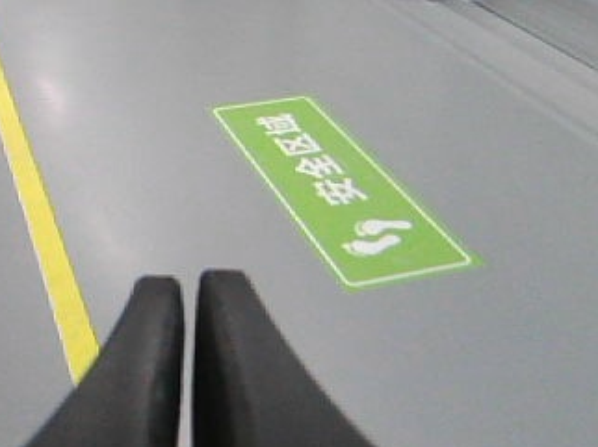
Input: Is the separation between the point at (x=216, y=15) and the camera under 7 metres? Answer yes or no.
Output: Yes
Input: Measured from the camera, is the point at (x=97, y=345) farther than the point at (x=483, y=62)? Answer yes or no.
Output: No
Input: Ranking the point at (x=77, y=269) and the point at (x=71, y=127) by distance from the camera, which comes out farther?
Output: The point at (x=71, y=127)
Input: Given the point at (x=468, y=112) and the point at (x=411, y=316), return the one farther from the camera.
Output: The point at (x=468, y=112)
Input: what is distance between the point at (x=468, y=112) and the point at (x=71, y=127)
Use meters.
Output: 0.98 metres
